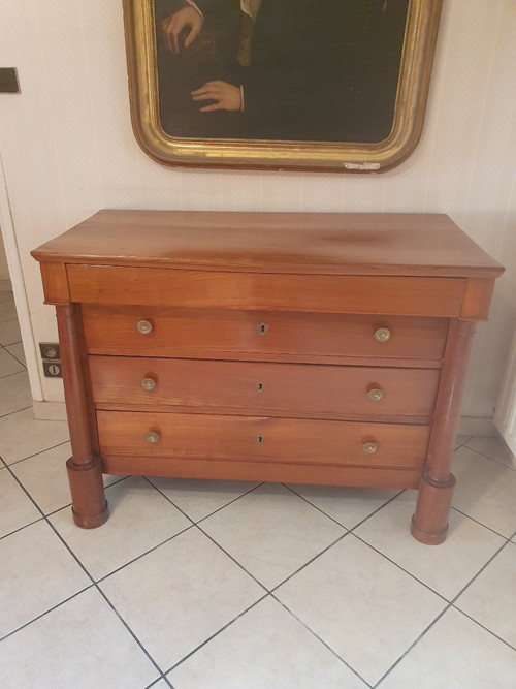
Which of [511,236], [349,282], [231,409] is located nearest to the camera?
[349,282]

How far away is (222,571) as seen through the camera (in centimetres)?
138

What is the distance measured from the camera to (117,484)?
1.71 m

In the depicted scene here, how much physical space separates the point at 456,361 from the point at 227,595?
2.77ft

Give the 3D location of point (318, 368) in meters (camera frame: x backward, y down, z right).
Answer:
(-1.35, 0.06, 0.16)

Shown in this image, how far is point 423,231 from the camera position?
56.9 inches

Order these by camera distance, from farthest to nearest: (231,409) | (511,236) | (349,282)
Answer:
(511,236) > (231,409) > (349,282)

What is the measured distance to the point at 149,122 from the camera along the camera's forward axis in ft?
5.15

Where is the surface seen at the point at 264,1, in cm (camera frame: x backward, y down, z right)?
(-142, -95, 2)

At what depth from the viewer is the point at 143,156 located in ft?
5.42

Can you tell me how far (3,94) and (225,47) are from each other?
2.36ft

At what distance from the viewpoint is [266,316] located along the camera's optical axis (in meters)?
1.30

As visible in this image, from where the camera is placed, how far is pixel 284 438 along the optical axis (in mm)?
1446

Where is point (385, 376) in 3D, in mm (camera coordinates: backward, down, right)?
(-1355, 85, 340)

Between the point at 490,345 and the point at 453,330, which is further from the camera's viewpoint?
the point at 490,345

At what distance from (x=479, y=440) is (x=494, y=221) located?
0.83 metres

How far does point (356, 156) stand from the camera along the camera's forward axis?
1.58 metres

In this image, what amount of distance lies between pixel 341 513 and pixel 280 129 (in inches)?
47.7

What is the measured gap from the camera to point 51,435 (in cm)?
196

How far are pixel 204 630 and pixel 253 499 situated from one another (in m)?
0.48

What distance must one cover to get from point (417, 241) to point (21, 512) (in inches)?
56.4

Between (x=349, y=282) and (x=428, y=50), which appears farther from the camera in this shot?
(x=428, y=50)
